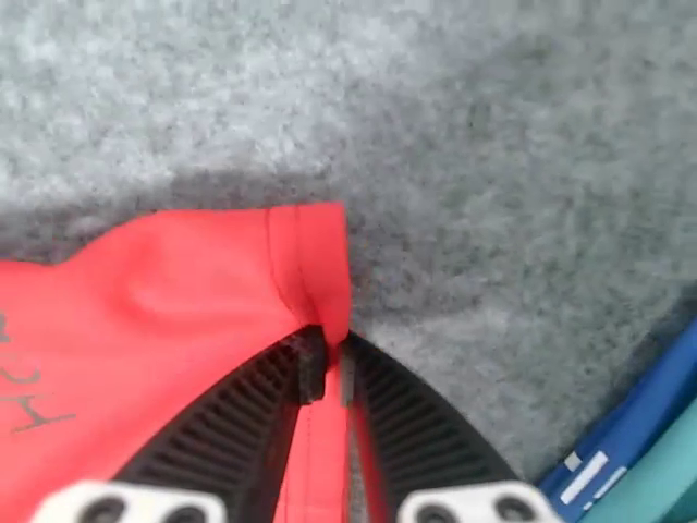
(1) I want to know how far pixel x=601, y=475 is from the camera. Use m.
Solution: 0.130 metres.
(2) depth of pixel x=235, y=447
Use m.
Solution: 0.089 metres.
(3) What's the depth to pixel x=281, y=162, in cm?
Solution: 11.4 centimetres.
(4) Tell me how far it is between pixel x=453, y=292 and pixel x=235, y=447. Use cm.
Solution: 6.5 centimetres.
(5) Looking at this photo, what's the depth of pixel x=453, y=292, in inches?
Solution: 5.0 inches.
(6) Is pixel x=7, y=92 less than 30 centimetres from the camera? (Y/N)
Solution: Y.
